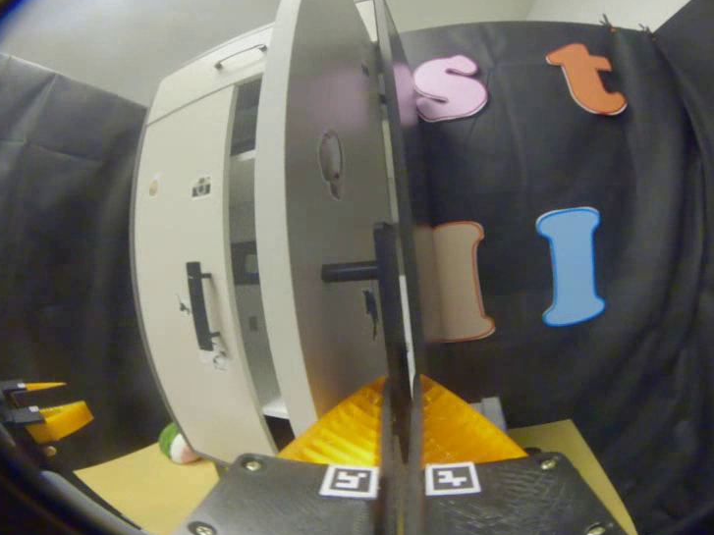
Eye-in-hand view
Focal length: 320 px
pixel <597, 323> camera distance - 43 cm
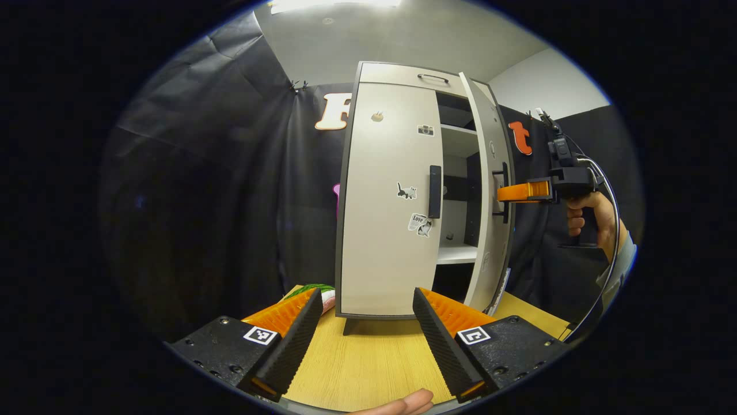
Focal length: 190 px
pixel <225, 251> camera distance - 48 cm
